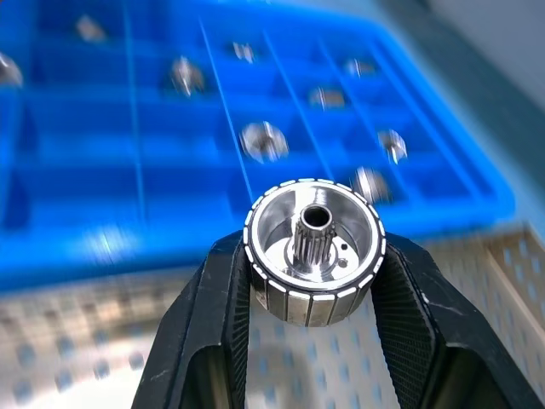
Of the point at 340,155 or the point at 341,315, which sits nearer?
the point at 341,315

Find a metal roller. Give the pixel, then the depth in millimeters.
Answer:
(313, 252), 82 millimeters

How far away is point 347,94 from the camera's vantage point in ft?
0.93

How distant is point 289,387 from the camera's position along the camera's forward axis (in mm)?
174

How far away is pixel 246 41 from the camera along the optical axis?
0.27m

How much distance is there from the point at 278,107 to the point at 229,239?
164 millimetres

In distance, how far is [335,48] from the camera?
0.999 ft

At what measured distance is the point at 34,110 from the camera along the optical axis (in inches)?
7.17

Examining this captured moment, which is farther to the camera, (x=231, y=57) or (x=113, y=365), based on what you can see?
(x=231, y=57)

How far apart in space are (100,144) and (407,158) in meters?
0.22

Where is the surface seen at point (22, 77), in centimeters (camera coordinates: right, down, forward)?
(-14.2, -7.4, 19.3)

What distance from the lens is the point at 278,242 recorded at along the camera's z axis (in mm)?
96

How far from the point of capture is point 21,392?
0.14 meters

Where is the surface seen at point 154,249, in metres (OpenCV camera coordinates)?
(-0.045, 0.018, 0.133)

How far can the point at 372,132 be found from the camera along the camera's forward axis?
24.8cm

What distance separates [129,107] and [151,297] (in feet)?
0.36

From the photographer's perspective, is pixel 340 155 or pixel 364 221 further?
pixel 340 155
